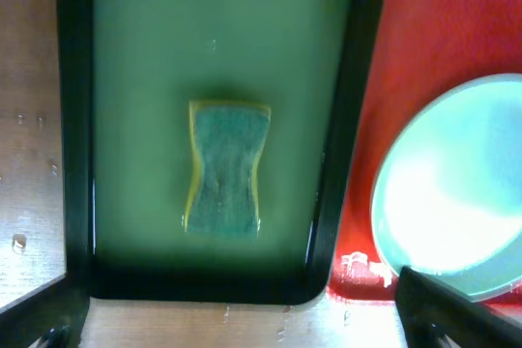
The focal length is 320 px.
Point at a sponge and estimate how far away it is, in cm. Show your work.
Location: (229, 124)
Edge pixels: (223, 235), (230, 101)
Span in the image = √((230 − 223)² + (235 − 101)²) = 134 px
Actual span ≈ 9.6 cm
Distance from the camera = focal length × actual span ÷ span in the image = 320 × 9.6 ÷ 134 = 22.9 cm
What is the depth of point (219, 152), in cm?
21.4
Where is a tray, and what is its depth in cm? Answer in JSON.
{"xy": [447, 44], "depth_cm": 23.5}
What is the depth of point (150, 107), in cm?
22.6
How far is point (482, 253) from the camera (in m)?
0.28
